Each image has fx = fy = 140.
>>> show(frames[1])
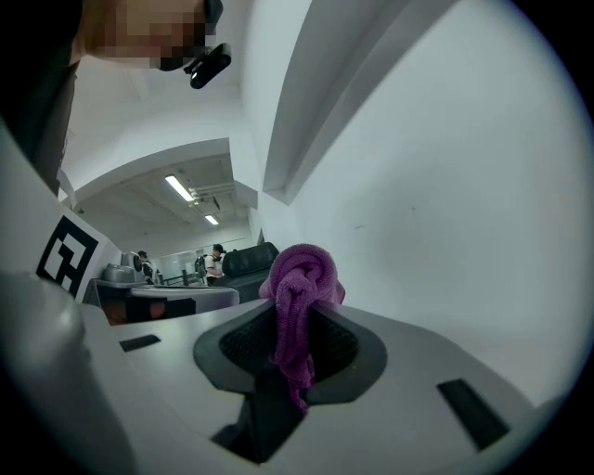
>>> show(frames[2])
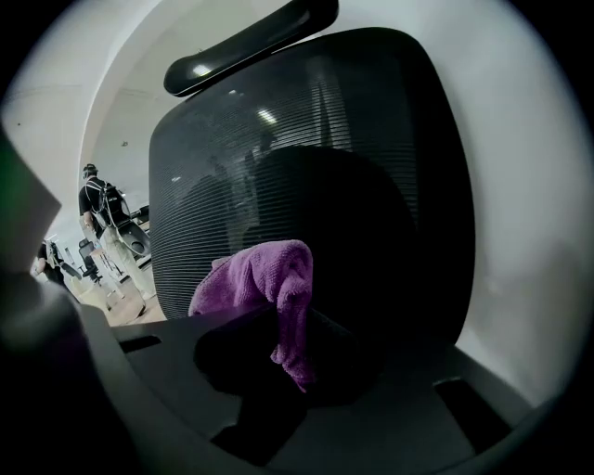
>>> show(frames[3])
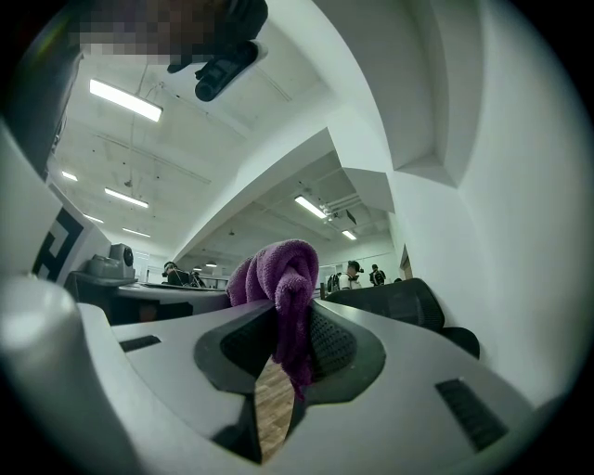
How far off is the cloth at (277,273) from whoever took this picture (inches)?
3.9 in
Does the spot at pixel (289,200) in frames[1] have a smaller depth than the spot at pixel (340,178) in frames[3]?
yes
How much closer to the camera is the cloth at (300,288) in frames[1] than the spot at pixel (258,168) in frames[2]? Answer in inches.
2.1 in
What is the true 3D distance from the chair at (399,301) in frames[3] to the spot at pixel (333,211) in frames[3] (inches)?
125.6 in
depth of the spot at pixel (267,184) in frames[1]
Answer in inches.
36.2 in
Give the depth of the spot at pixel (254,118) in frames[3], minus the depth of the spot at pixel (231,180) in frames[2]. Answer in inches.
63.5 in
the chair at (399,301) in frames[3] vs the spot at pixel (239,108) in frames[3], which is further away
the spot at pixel (239,108) in frames[3]
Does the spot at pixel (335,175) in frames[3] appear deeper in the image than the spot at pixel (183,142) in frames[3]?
yes
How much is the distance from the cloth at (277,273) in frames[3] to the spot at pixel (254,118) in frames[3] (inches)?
99.0 in
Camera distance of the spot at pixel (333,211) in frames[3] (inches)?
131.6 in
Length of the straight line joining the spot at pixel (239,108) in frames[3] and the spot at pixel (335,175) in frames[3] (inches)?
83.6 in
